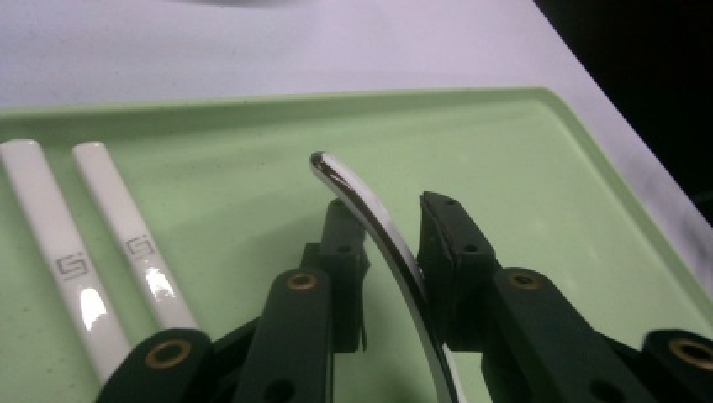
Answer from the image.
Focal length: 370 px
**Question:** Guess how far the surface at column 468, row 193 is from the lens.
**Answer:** 18.4 centimeters

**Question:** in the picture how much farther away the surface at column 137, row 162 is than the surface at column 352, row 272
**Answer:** 2.7 centimeters

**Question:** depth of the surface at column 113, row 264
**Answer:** 8.7 centimeters

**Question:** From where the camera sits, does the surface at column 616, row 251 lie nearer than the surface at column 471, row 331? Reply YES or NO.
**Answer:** NO

